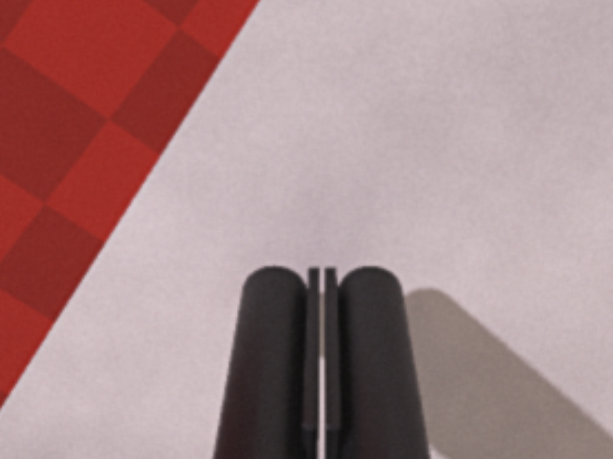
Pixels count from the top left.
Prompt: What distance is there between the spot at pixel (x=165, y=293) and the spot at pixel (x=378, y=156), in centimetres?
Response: 4.6 cm or so.

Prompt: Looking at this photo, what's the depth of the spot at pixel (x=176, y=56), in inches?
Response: Its depth is about 5.2 in.

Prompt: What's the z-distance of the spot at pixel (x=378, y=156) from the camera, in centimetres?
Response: I'd say 13.9 cm.

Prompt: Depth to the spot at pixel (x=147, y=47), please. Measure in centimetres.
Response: The camera is 13.1 cm from the spot at pixel (x=147, y=47).

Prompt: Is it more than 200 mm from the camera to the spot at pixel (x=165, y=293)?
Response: no

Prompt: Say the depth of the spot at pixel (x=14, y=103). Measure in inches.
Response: The depth is 5.4 in.

